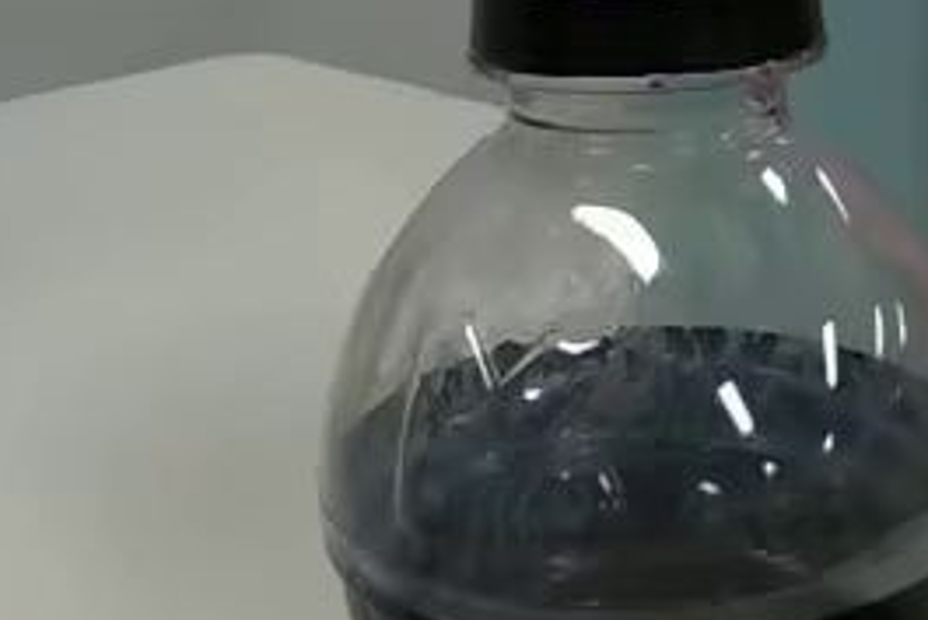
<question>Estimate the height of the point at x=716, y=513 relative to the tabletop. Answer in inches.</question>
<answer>Its height is 5.1 inches.</answer>
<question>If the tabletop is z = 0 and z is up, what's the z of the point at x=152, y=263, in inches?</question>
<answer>It's 0.0 inches up.</answer>
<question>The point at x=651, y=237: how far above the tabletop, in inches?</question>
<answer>It's 5.8 inches up.</answer>
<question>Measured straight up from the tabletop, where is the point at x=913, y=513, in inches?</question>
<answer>It's 4.9 inches up.</answer>
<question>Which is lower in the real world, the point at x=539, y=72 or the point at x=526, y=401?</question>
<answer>The point at x=526, y=401 is lower.</answer>
